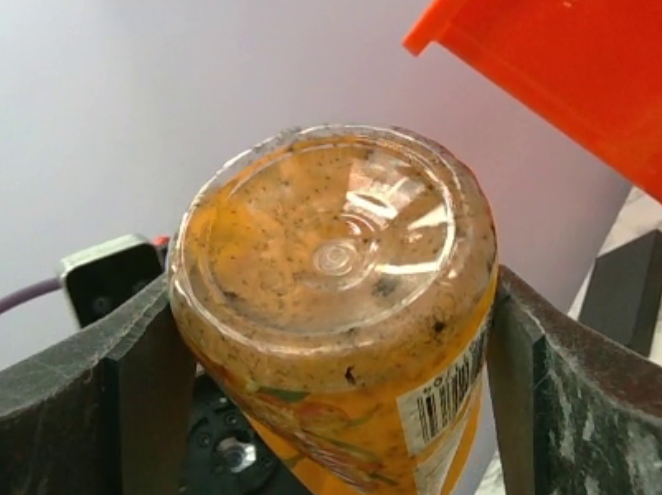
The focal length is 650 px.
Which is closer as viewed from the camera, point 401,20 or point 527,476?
point 527,476

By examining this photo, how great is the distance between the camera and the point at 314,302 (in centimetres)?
11.3

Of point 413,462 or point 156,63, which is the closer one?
point 413,462

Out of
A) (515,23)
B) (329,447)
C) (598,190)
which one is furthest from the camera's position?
(598,190)

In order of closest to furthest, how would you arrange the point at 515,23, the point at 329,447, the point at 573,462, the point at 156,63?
the point at 573,462
the point at 329,447
the point at 515,23
the point at 156,63

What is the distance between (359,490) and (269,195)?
2.73 inches

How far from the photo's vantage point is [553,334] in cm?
9.9

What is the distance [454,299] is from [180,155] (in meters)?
0.718

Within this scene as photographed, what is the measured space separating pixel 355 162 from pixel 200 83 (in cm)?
71.7

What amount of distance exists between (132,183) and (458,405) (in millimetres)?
701

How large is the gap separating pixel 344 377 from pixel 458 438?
0.051m

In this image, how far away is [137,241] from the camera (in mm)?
299

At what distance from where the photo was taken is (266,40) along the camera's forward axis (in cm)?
82.7

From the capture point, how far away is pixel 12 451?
0.225 feet

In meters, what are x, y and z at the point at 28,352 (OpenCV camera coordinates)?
(-0.314, 0.108, 0.703)

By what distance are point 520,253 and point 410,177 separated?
78.0cm

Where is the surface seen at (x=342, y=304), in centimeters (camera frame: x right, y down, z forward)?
(0.2, 0.9, 11.1)

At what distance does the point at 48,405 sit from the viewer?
0.263 feet

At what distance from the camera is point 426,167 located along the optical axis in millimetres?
125

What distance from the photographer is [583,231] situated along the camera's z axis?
35.04 inches

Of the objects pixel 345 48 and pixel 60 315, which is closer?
pixel 60 315

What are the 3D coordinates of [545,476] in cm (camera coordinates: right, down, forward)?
(3.1, 3.3, 9.3)

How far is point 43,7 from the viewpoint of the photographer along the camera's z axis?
0.774m
